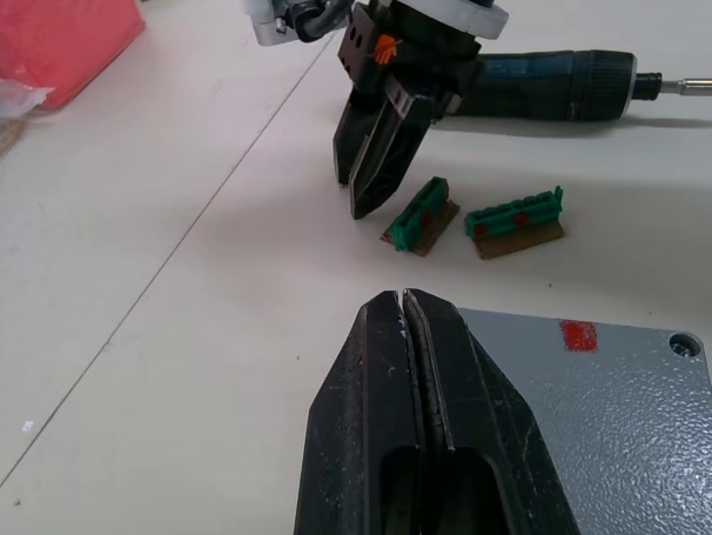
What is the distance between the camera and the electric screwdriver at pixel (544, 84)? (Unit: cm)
~26.5 centimeters
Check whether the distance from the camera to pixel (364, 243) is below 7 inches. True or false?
false
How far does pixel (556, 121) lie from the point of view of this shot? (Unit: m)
~0.286 meters
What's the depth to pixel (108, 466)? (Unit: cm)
~20.8 centimeters
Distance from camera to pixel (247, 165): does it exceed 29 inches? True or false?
false
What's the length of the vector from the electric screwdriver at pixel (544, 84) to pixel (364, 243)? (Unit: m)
~0.140 meters
